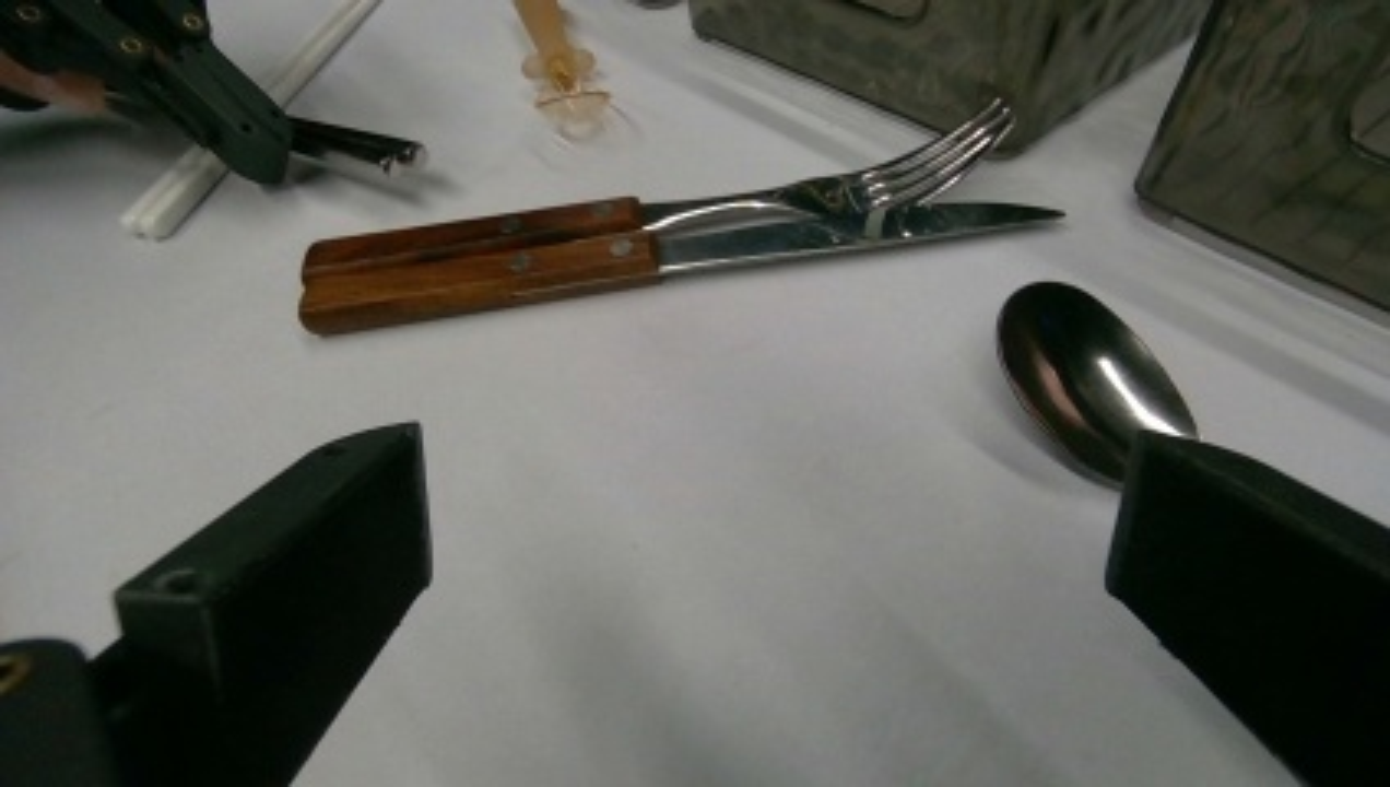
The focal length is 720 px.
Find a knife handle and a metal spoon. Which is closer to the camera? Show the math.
Knife handle: pixel (470, 283), depth ≈ 19.0 cm
Metal spoon: pixel (1096, 395), depth ≈ 13.7 cm
Compare the depths: 13.7 < 19.0
Closer: metal spoon
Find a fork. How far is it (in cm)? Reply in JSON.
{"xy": [906, 181], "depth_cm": 19.9}
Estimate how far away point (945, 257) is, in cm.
18.6
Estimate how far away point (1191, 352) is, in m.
0.158
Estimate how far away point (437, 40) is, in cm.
31.2
